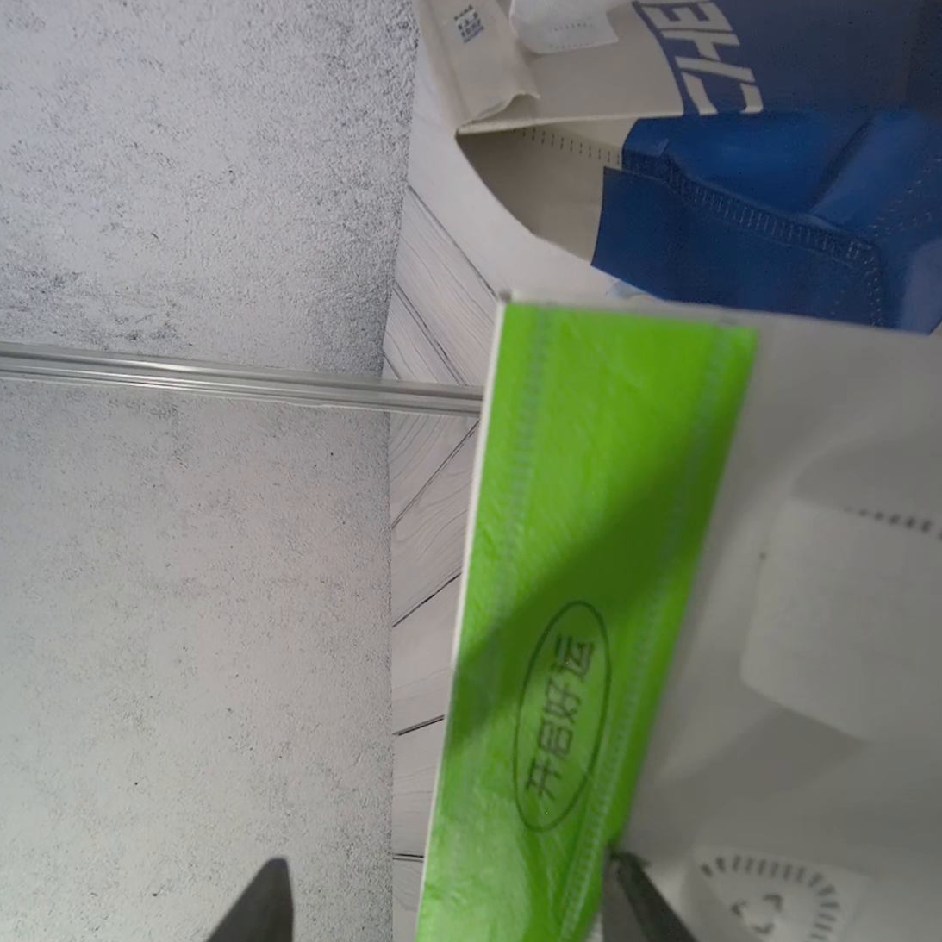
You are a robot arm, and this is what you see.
Taken left-right from the claw, the bag at (808, 151) is located 14.0 cm right.
From the viewpoint of this photo, the bag at (808, 151) is 23.0 cm away.
To bring the jaws onto the bag at (808, 151) vertically in the wrist view, the gripper should travel 11.3 cm up.
